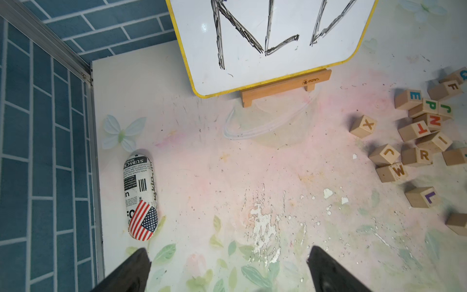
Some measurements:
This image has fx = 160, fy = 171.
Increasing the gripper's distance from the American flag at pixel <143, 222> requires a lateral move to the right.
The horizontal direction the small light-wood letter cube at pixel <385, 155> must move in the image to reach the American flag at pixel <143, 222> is left.
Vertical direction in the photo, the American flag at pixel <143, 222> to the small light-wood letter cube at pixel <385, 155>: up.
